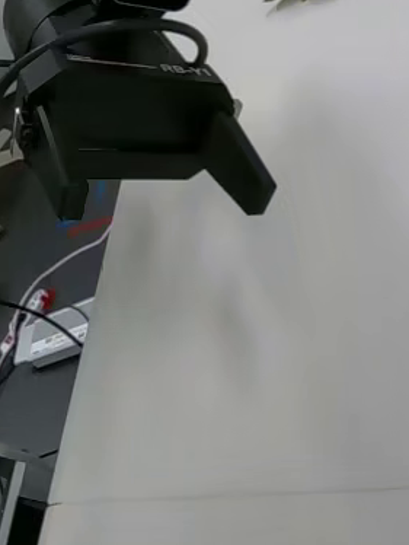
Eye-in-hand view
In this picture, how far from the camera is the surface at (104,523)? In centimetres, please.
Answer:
36 centimetres
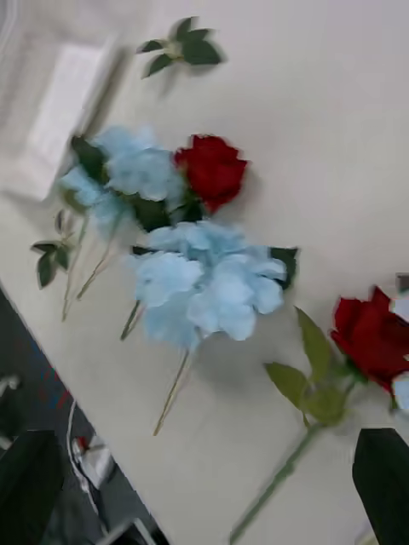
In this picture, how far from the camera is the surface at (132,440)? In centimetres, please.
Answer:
47 centimetres
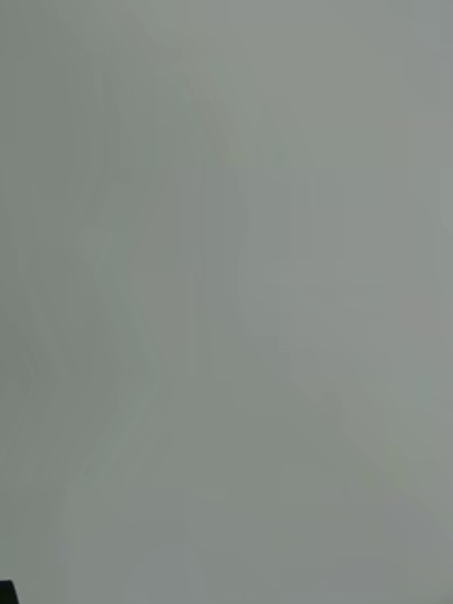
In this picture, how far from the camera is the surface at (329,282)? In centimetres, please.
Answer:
32 centimetres
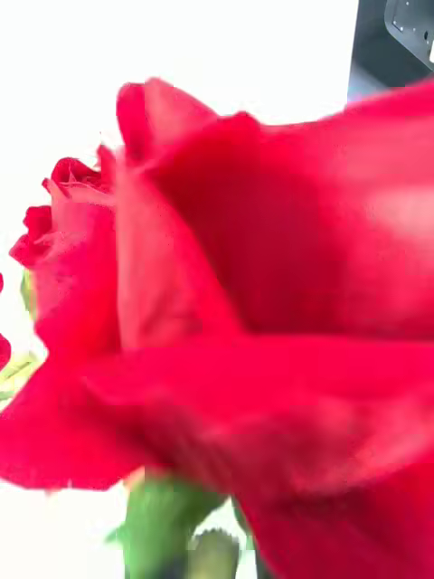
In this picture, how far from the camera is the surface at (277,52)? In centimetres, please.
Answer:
32 centimetres
